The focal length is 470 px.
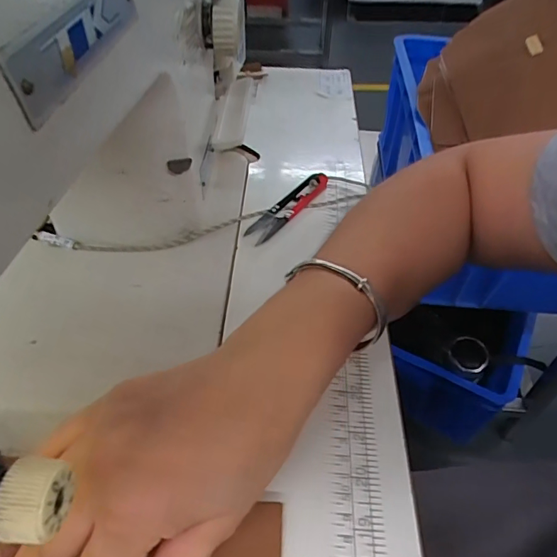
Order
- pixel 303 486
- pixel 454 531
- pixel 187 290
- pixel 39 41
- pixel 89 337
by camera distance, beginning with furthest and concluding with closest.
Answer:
pixel 454 531
pixel 187 290
pixel 89 337
pixel 303 486
pixel 39 41

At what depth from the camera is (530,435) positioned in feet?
3.371

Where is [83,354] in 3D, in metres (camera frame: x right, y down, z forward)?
(-0.123, 0.048, 0.297)

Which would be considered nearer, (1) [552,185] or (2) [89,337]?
(1) [552,185]

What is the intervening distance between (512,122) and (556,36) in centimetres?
10.8

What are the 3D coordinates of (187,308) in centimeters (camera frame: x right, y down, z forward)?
(-6.3, 2.1, 32.6)

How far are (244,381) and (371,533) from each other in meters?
0.106

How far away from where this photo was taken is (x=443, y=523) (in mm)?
397

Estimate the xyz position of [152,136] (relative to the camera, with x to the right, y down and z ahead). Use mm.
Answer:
(-81, -91, 301)

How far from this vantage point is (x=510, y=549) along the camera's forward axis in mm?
365

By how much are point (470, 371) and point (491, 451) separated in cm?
34.6

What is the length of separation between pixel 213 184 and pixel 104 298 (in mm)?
145

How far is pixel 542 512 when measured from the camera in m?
0.395

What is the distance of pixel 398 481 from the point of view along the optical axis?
251mm

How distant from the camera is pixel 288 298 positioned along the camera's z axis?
24.2 cm

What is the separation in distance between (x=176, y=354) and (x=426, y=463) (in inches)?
34.17

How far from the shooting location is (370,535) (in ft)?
0.762

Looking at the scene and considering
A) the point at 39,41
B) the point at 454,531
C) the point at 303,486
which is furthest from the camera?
the point at 454,531

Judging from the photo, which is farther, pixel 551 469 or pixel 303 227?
pixel 551 469

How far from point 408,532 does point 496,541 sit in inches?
7.75

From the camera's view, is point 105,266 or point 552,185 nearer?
point 552,185

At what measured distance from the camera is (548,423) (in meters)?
1.028

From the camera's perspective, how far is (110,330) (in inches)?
12.19
